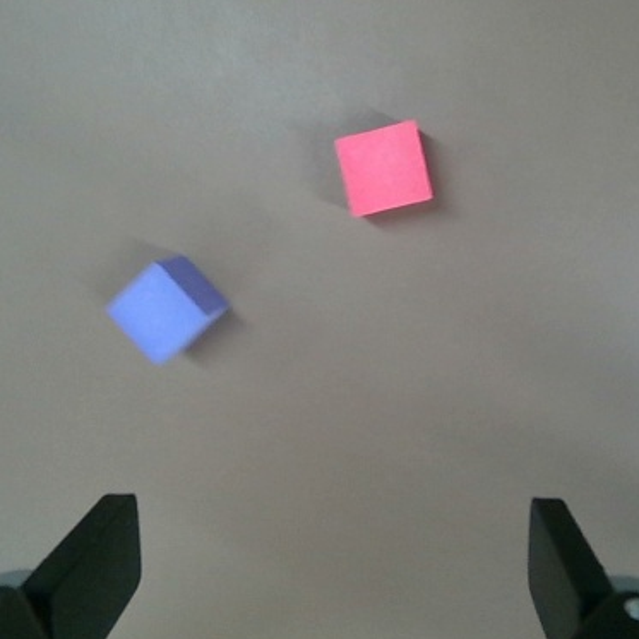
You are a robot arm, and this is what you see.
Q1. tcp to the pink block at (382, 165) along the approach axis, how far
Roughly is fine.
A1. 0.34 m.

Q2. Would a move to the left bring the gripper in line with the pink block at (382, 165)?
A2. No.

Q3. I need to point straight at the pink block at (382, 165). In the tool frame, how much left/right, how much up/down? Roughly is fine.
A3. 0.02 m right / 0.12 m up.

